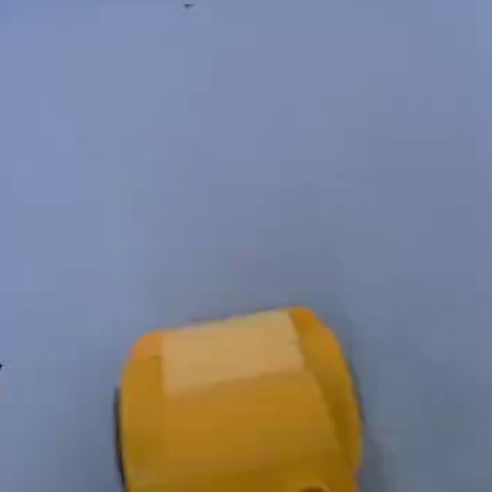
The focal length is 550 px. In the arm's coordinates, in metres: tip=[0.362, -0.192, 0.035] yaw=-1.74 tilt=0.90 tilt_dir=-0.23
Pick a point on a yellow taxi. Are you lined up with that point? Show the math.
Yellow taxi: at (243, 423)
Where the gripper would land, going straight down: (250, 381)
Error right in the picture ≈ -0.001 m
Error up in the picture ≈ -0.009 m
Picture right, in the arm's axes = (cos(yaw), sin(yaw)) = (cos(-1.74), sin(-1.74)) = (-0.168, -0.986)
Picture up, in the arm's axes = (-sin(yaw), cos(yaw)) = (0.986, -0.168)
Move = error right * picture right + error up * picture up = -0.001 * (-0.168, -0.986) + (-0.009) * (0.986, -0.168) = (-0.009, 0.002) m
Goal = tip + move = (0.362, -0.192) + (-0.009, 0.002) = (0.353, -0.190) m
Length of the move = sqrt((-0.009)^2 + 0.002^2) = 0.009 m
Lined up (within 0.02 m)? 0.009 < 0.02, so yes
